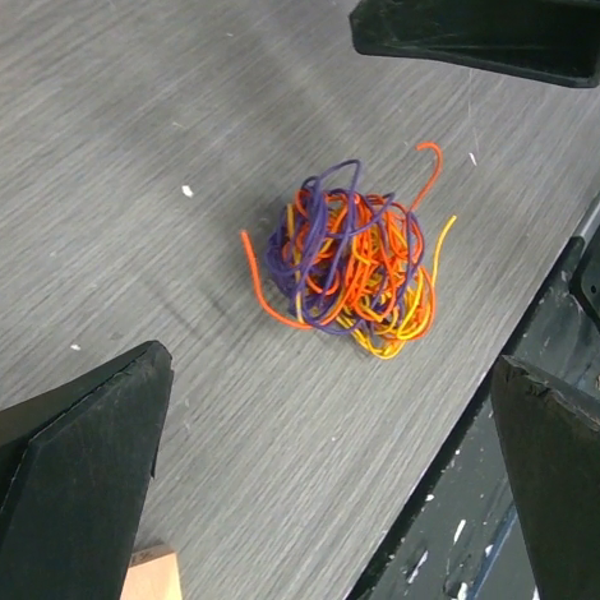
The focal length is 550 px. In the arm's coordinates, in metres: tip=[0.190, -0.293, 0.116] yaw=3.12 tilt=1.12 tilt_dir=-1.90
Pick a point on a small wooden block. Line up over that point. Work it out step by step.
Small wooden block: at (151, 562)
Going straight down, the gripper lands at: (201, 371)
Error right in the picture ~ -0.020 m
Error up in the picture ~ -0.071 m
Picture right, in the arm's axes = (cos(yaw), sin(yaw)) = (cos(3.12), sin(3.12)) = (-1.000, 0.022)
Picture up, in the arm's axes = (-sin(yaw), cos(yaw)) = (-0.022, -1.000)
Move = error right * picture right + error up * picture up = -0.020 * (-1.000, 0.022) + (-0.071) * (-0.022, -1.000) = (0.022, 0.071) m
Goal = tip + move = (0.190, -0.293) + (0.022, 0.071) = (0.212, -0.222) m
Distance to move = sqrt(0.022**2 + 0.071**2) = 0.074 m
Lined up already (within 0.02 m)? 0.074 >= 0.02, so no
